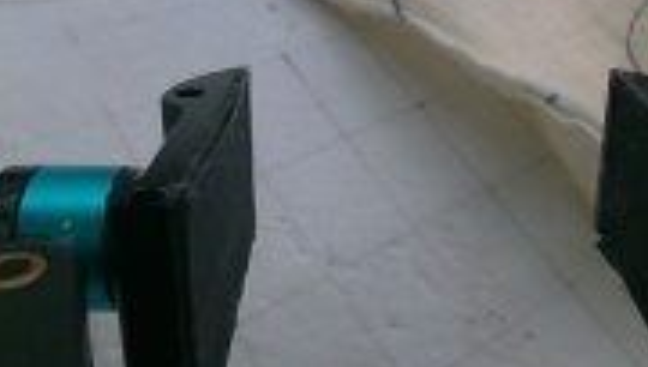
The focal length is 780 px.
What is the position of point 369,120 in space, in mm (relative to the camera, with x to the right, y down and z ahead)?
(9, -13, 162)

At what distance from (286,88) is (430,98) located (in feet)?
0.10

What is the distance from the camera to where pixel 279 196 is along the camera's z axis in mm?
147

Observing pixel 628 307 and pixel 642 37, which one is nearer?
pixel 628 307

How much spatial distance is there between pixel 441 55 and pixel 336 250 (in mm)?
58

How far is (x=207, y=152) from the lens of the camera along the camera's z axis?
81 mm

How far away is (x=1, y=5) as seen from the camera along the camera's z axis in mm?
160

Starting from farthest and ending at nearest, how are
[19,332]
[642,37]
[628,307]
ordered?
[642,37]
[628,307]
[19,332]

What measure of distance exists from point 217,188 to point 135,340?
0.02 m

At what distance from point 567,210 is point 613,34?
0.06 m

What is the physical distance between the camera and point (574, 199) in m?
0.16

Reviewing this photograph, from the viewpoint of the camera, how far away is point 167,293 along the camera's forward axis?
74 millimetres

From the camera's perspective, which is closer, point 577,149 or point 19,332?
point 19,332

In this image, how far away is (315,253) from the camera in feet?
0.47

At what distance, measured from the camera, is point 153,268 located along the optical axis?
0.242 ft

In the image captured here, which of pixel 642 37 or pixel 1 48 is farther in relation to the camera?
pixel 642 37

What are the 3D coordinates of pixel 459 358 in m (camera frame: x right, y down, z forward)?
(0.023, 0.029, 0.137)

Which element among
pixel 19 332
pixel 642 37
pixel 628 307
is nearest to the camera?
pixel 19 332

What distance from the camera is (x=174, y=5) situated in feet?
0.56

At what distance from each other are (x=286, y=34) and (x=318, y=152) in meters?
0.03

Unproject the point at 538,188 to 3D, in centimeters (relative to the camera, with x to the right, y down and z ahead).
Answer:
(4.4, 0.1, 16.1)

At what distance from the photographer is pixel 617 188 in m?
0.10

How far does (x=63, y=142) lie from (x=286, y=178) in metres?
0.04
